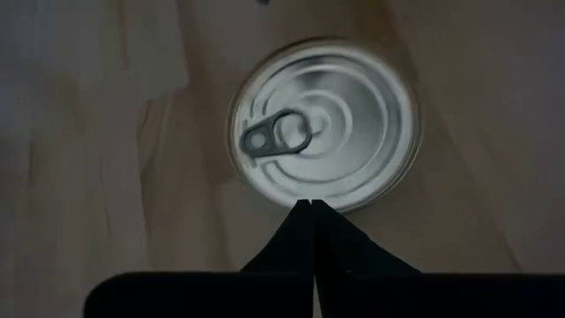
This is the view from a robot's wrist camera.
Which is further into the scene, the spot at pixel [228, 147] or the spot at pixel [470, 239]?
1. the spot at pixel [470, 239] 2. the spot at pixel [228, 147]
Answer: 2
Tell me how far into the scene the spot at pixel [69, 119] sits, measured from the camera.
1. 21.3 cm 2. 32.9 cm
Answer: 1
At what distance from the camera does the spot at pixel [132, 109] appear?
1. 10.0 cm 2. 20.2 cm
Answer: 2
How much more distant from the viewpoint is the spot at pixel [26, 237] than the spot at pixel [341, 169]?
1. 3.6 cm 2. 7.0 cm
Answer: 1
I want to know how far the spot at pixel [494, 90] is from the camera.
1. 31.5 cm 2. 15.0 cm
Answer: 2
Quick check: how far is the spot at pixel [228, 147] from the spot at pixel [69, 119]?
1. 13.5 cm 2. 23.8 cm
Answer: 1
